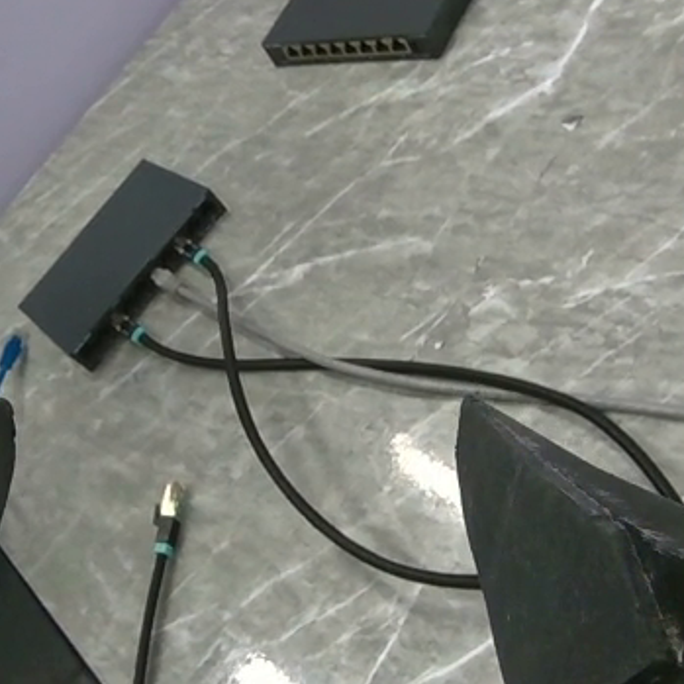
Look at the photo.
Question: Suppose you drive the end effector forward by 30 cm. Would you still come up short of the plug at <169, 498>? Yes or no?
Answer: no

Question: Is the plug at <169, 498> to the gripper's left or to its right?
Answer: left

